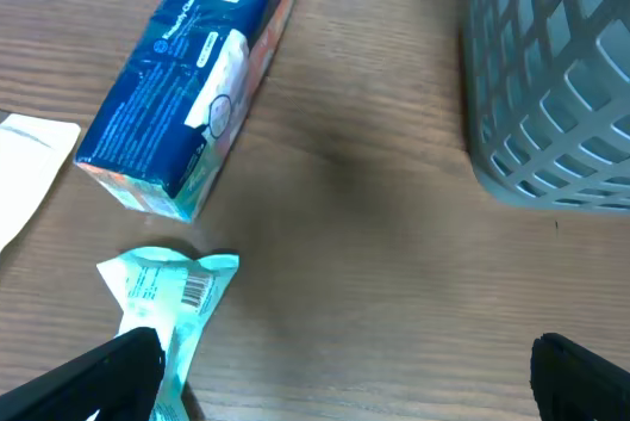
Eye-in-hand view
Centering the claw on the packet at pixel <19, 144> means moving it 217 millimetres to the left and 3 millimetres up.
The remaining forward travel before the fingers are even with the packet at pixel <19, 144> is 178 millimetres.
